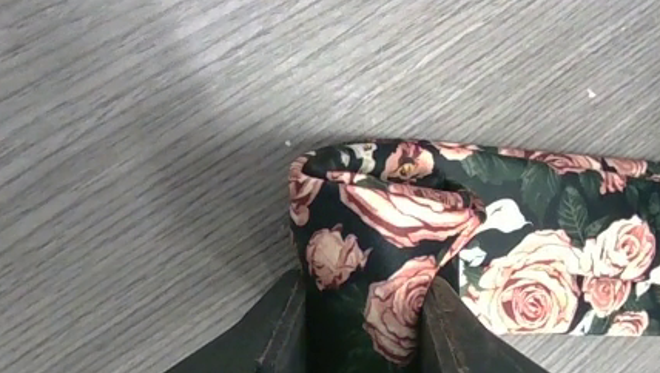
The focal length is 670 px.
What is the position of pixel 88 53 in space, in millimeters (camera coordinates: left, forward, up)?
(49, 140, 27)

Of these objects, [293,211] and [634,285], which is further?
[634,285]

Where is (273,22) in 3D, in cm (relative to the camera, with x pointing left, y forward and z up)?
(1.2, 15.5, 3.8)

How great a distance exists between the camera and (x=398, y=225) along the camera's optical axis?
0.410 ft

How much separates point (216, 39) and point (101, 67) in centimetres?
2.5

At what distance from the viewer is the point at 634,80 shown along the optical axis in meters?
0.206

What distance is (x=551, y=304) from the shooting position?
0.604ft

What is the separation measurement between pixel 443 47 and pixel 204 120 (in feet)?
0.216

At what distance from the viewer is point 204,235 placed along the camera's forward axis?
0.520 feet

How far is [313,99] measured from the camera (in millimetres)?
163

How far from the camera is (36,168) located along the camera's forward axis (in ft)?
0.461

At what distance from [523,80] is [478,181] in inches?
1.51

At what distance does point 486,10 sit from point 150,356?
12.3 cm

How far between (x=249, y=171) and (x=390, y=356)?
5.8 centimetres

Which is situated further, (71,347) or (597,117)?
(597,117)

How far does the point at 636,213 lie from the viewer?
0.190m

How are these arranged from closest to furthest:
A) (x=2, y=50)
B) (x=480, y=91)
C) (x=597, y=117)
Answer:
1. (x=2, y=50)
2. (x=480, y=91)
3. (x=597, y=117)

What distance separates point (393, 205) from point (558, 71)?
0.310 ft

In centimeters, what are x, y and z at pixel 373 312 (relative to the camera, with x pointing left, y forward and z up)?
(-0.9, 12.5, -2.4)

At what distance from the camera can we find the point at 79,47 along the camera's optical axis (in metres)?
0.139

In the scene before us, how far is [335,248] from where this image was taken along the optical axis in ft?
0.414

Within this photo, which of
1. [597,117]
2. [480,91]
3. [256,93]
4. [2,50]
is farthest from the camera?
[597,117]
